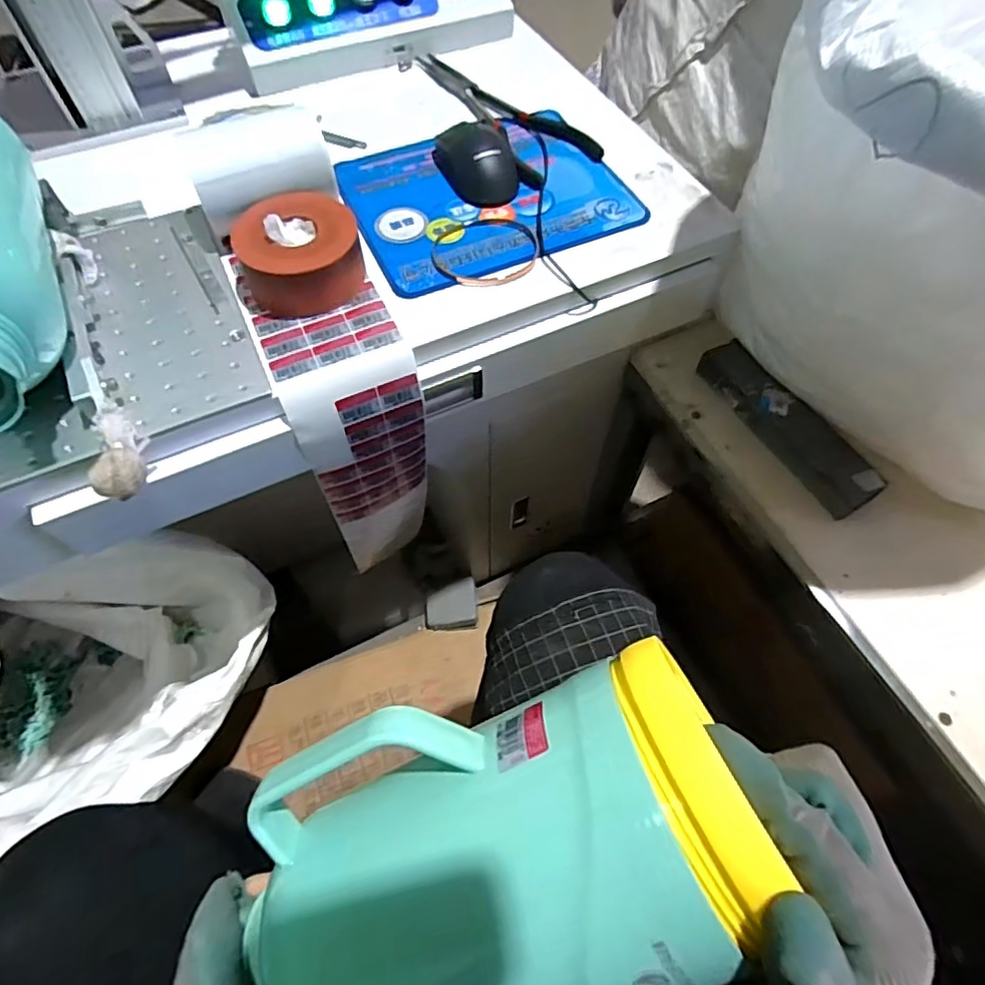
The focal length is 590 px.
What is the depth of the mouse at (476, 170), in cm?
58.3
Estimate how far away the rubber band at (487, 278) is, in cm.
53.3
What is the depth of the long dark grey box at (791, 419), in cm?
56.5
